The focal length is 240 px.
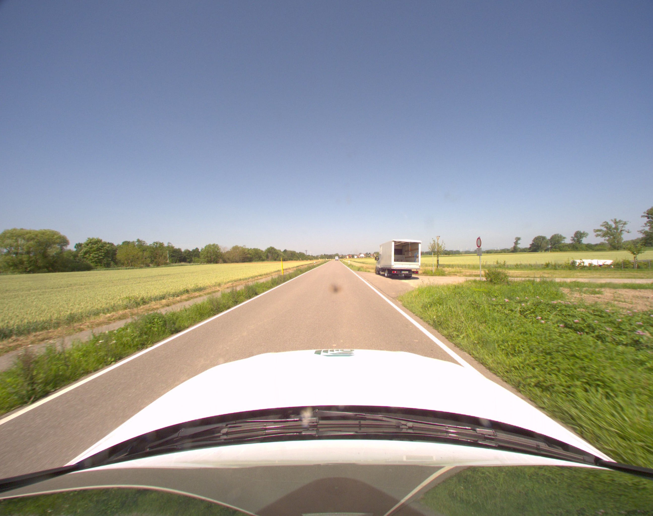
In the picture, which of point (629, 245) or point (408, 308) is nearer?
point (408, 308)

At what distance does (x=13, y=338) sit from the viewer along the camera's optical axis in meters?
6.56

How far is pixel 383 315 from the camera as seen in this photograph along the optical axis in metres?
6.39

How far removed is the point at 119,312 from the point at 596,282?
2365 centimetres

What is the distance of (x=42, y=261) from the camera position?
253ft

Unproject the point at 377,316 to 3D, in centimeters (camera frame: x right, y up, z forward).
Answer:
(122, -153, 638)

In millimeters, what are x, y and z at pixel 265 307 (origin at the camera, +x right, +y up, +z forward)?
(-2196, -1664, 8135)

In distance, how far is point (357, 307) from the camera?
24.4ft

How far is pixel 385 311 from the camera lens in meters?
6.95

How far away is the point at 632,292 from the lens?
442 inches

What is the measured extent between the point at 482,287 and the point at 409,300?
18.4 feet

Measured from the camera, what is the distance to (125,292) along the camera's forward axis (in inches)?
614

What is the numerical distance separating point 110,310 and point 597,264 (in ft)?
152

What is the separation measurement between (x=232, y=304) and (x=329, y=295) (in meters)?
3.63

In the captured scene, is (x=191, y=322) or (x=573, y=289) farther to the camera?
(x=573, y=289)

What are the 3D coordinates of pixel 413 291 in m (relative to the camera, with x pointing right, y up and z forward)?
(3.22, -1.35, 9.50)

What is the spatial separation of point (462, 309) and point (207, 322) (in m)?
6.30

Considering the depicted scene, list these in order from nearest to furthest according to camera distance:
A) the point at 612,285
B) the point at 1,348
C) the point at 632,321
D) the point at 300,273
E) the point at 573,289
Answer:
the point at 632,321 < the point at 1,348 < the point at 573,289 < the point at 612,285 < the point at 300,273

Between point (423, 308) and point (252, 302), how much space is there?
6.05 metres

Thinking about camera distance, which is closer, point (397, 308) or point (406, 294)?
point (397, 308)

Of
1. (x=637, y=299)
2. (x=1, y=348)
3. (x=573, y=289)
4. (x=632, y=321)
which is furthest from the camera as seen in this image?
(x=573, y=289)

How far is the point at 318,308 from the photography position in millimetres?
7358

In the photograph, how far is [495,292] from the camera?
1003 cm
